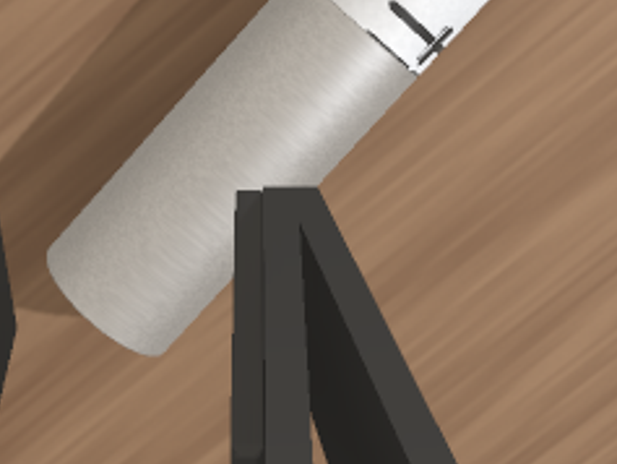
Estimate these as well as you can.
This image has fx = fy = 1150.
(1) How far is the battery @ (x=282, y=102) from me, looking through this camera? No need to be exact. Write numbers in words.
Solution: fourteen centimetres
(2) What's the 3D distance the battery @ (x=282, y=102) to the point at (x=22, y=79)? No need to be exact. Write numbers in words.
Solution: four centimetres
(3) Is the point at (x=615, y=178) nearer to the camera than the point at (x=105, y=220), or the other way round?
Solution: the point at (x=105, y=220)
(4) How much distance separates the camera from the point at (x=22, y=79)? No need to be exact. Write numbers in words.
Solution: sixteen centimetres
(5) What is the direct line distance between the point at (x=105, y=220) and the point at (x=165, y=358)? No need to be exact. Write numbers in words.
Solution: three centimetres
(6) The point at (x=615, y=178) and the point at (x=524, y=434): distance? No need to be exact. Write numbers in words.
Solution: four centimetres
